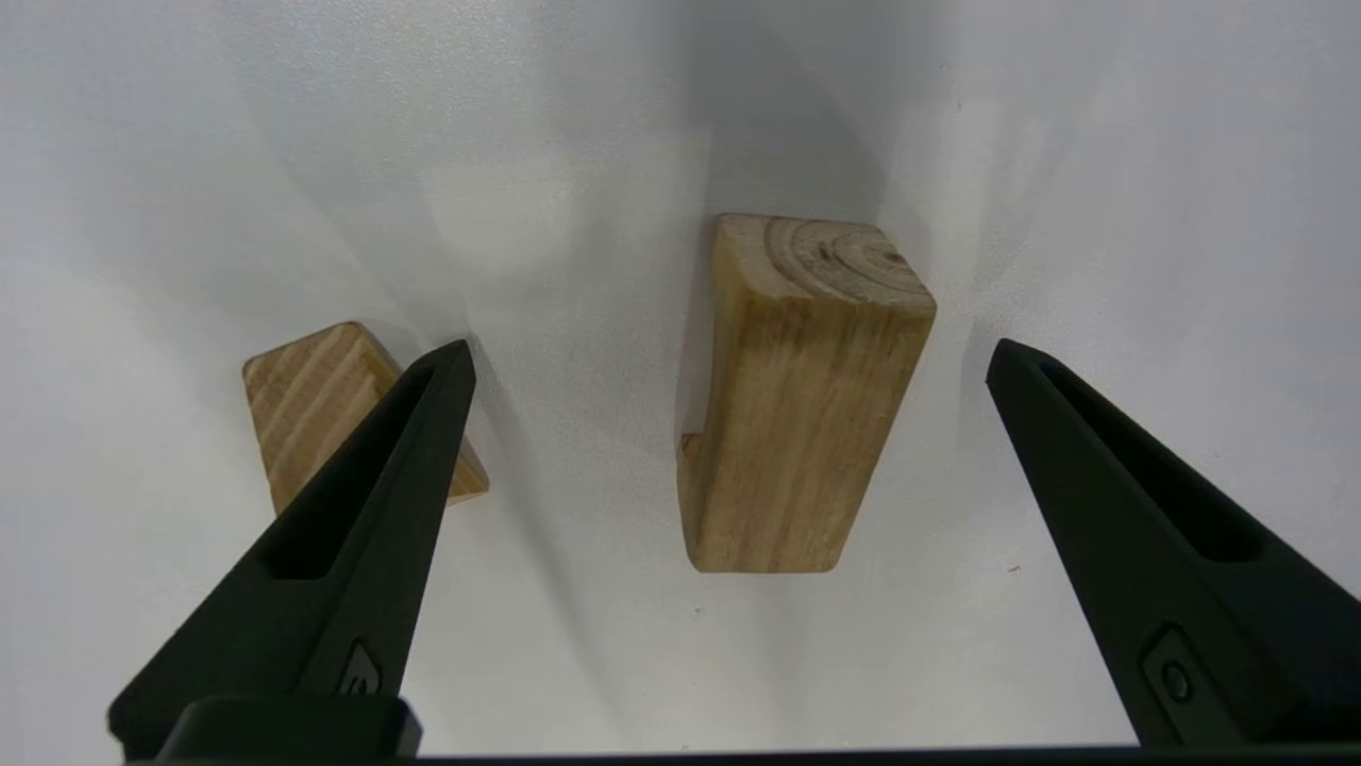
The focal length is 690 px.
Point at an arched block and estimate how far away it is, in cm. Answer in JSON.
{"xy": [800, 395], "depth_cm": 10.7}
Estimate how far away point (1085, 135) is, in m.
0.119
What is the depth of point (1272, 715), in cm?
6.3
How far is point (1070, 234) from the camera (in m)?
0.131
